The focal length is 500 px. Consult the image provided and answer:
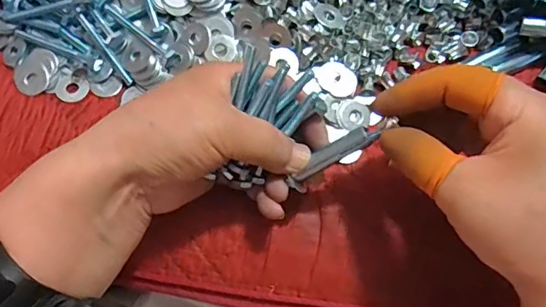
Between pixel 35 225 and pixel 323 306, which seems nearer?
pixel 35 225

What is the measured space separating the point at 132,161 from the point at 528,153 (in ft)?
0.592

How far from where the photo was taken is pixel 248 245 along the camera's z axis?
31.2cm

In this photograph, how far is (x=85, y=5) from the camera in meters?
0.343

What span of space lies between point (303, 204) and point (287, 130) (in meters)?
0.056

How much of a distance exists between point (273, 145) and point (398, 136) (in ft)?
0.213

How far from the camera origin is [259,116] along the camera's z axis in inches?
10.91

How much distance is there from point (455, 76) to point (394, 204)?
0.101m

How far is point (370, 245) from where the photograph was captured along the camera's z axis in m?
0.309

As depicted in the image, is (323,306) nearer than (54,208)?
No

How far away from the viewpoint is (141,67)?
0.340 m

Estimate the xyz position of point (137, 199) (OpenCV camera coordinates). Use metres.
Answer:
(-0.071, 0.024, 0.265)

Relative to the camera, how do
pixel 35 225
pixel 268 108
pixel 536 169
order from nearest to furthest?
pixel 536 169, pixel 35 225, pixel 268 108

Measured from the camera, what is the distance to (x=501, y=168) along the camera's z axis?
0.218 meters

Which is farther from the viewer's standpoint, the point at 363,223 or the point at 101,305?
the point at 363,223

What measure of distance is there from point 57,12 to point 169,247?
0.179 metres

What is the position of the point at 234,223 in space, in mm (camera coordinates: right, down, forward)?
(-24, 44, 313)

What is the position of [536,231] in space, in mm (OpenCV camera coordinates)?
(110, 33, 210)

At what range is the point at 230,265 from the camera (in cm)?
31.4

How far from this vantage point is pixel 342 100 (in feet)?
1.086

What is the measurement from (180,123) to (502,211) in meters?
0.154

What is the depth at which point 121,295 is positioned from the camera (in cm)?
36.2

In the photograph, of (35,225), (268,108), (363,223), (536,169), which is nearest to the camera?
(536,169)
